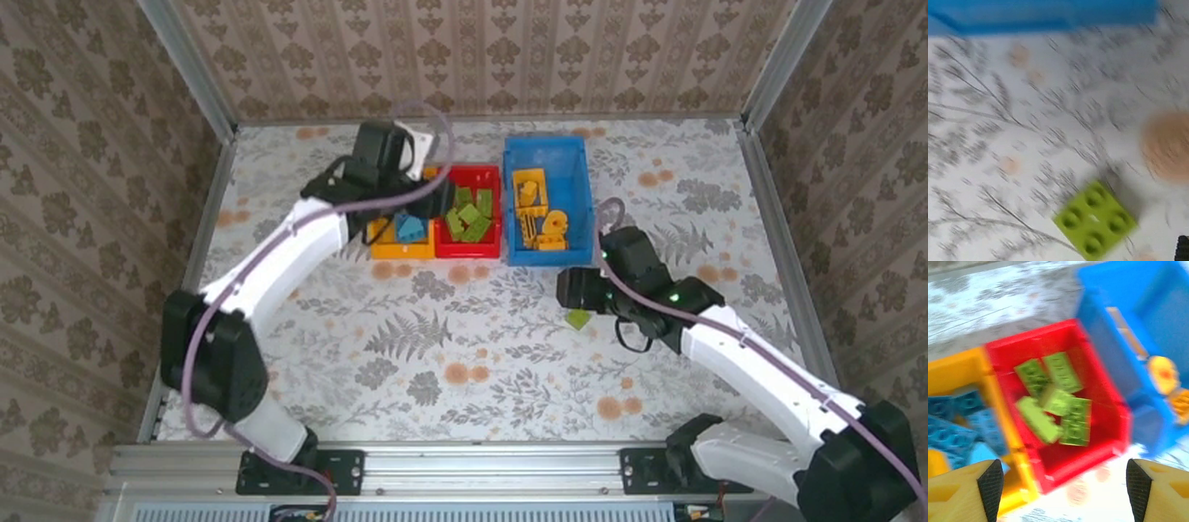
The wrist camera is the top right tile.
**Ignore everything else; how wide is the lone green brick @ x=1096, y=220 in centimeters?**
About 3 cm, judging by the image.

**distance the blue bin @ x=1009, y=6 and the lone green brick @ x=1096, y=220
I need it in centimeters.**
Best guess: 11 cm.

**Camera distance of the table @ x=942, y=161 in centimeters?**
Its depth is about 24 cm.

